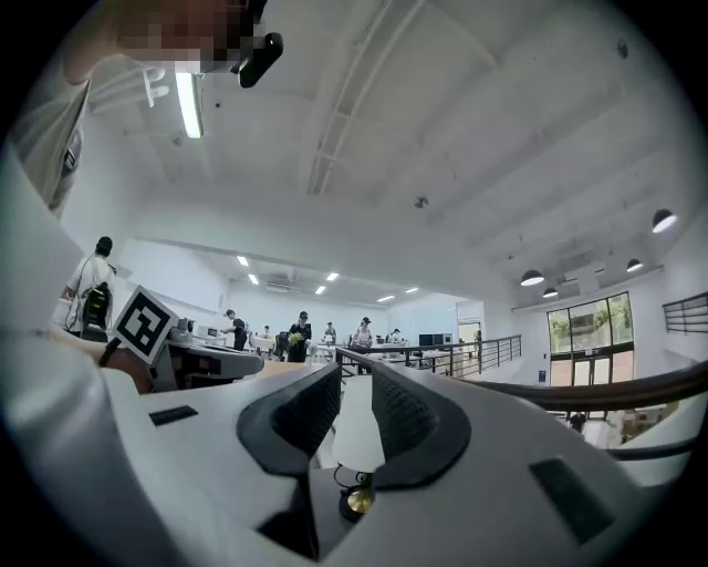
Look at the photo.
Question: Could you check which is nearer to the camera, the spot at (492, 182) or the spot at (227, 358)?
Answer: I'd say the spot at (227, 358).

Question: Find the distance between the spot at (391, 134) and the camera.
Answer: It's 186.7 cm away.

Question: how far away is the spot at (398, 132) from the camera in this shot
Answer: It's roughly 182.6 cm from the lens.

